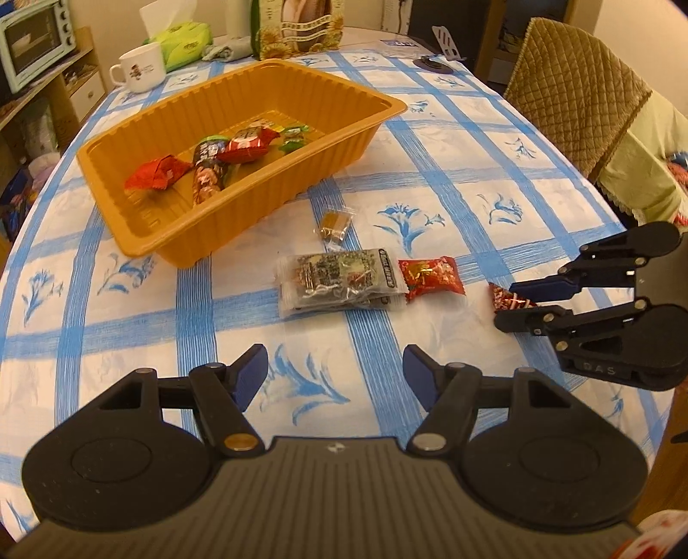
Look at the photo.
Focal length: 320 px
[request] Not the pixel distance, the real one: how far is the spot at pixel (403, 151) from the spot at pixel (191, 59)?
A: 21.0 inches
B: 38.8 inches
C: 71.5 inches
[reply] A
[request] What is the Euclidean distance between the dark snack packet seen at (340, 282) and the spot at pixel (391, 395)?
A: 5.8 inches
B: 3.1 inches
[reply] B
[request] Checking: how far is the dark snack packet seen at (340, 282) from my camera right now?
A: 8.1 inches
B: 14.8 inches
C: 27.1 inches
D: 49.4 inches
[reply] A
[request] The spot at pixel (391, 395) — depth?
A: 24.5 inches
B: 7.3 inches
C: 13.4 inches
[reply] B
